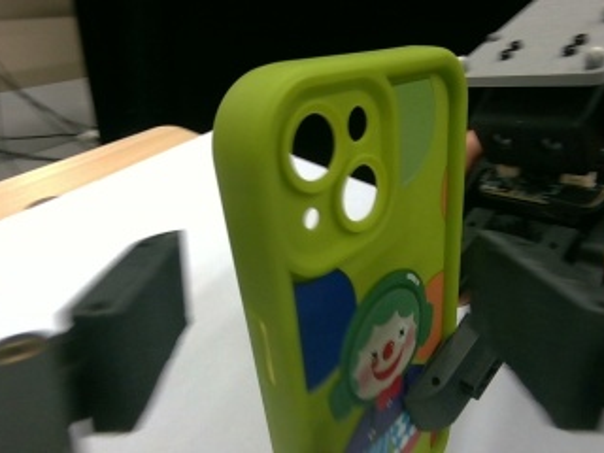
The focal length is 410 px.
What is the distance between the camera and the surface at 391,127, in centimeters? Round it. Tell me briefly.
Answer:
The surface at 391,127 sits about 10 centimeters away.
Tell which is farther away: the surface at 136,278 or the surface at 82,36. Tell me briefly.
Answer:
My answer is the surface at 82,36.
Which is nearer to the camera, would you say: the surface at 172,159 or the surface at 589,248? Tell me briefly.
Answer:
The surface at 589,248.
Find the distance between the surface at 399,178 and the camera. [centimeters] Round it. Tell me briefly.
Answer:
About 11 centimeters.
Report the depth value at the surface at 102,335. [centimeters] Round it. Tell me briefly.
Answer:
6 centimeters, roughly.
Checking: how far is the surface at 136,278 from the surface at 82,36, in centimeters? Round it. Tell me briefly.
Answer:
About 133 centimeters, straight-line.
